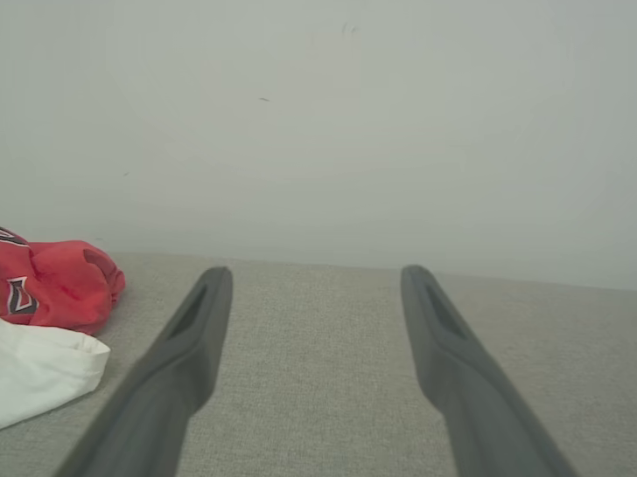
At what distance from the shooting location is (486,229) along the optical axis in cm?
63.4

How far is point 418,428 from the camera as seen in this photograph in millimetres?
272

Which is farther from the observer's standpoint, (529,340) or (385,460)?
(529,340)

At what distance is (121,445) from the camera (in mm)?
62

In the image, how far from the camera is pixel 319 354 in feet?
1.102

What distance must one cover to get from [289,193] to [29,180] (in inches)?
16.20

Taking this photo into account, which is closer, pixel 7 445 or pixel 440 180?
pixel 7 445

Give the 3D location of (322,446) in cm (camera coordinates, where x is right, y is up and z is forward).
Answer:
(0.2, -12.9, 25.9)

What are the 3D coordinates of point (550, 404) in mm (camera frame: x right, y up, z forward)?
(166, -119, 294)

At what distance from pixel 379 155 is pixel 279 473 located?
454 mm

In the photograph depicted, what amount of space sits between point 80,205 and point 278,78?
0.378 meters

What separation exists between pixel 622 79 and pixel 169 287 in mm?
610

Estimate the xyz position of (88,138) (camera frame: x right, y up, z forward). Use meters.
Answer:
(-0.338, 0.147, 0.634)

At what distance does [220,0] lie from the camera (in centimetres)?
54.2

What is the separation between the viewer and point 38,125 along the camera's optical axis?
0.633 m

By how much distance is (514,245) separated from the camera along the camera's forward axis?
0.640 metres

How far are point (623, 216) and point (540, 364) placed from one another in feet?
1.339

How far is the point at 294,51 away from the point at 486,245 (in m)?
0.393

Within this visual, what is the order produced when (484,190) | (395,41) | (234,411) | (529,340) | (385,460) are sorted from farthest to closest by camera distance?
(484,190), (395,41), (529,340), (234,411), (385,460)

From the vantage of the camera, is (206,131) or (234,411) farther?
(206,131)

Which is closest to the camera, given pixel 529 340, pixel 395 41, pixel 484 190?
pixel 529 340

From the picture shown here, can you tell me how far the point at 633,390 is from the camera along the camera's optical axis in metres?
0.307

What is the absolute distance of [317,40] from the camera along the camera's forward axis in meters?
0.551
